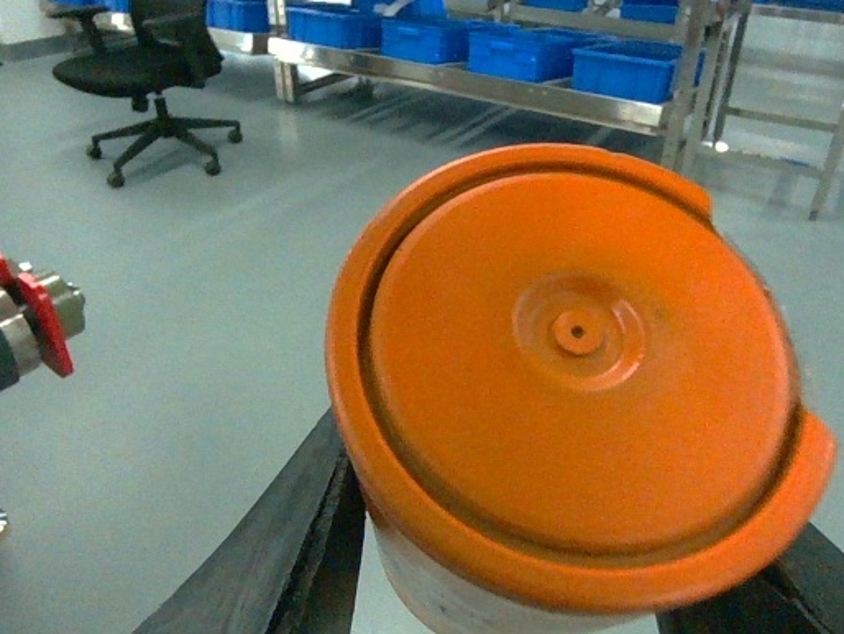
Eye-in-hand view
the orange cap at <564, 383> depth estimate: 6.4 centimetres
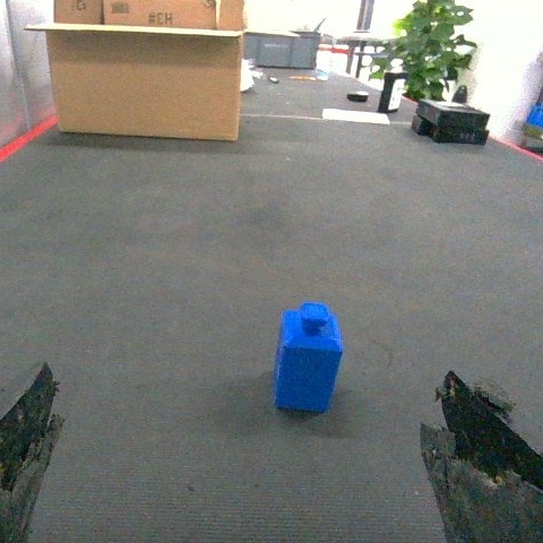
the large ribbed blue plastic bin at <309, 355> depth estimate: 35.4 centimetres
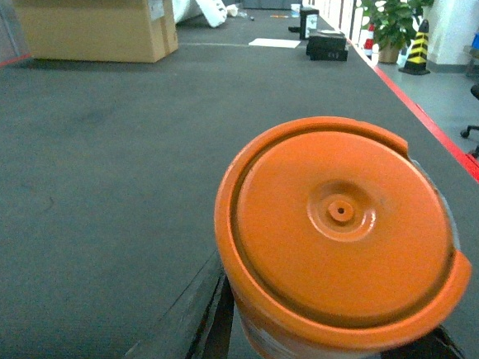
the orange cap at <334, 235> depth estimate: 6.4 centimetres
